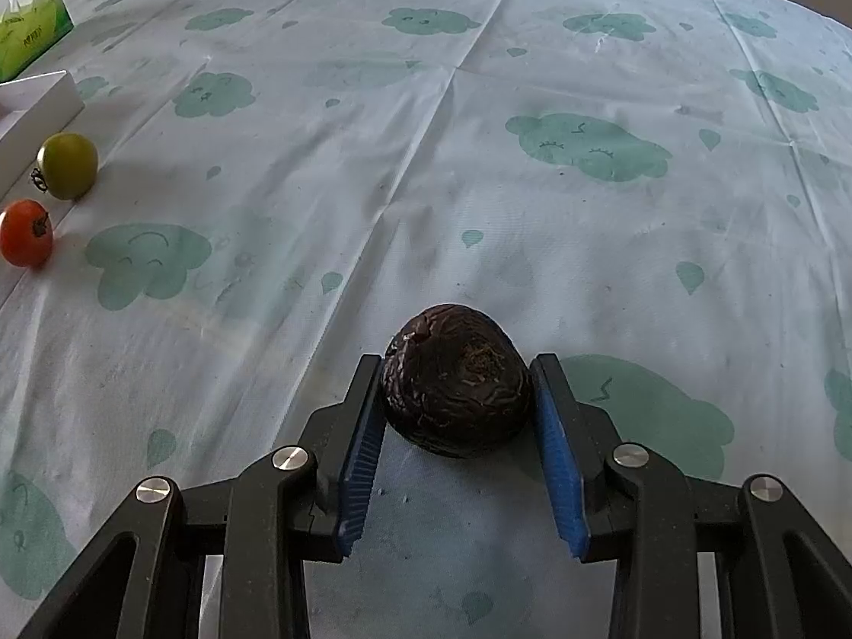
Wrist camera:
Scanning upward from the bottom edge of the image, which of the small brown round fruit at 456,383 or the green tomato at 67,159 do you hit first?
the small brown round fruit

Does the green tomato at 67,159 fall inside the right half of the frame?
no

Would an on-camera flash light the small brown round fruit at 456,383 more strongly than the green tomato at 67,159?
yes

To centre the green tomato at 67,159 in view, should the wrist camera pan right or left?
left

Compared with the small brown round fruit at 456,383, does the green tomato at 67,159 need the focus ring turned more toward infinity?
yes

